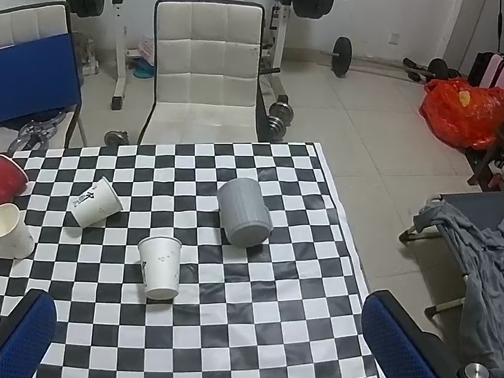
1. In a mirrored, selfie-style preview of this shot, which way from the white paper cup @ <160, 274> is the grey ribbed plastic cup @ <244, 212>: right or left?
left
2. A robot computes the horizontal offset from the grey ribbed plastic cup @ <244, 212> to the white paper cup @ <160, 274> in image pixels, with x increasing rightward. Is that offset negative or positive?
negative
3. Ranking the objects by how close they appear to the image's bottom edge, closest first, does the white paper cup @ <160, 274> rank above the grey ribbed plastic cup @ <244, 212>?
yes
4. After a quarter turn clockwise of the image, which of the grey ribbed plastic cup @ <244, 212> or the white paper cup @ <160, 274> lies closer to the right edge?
the grey ribbed plastic cup
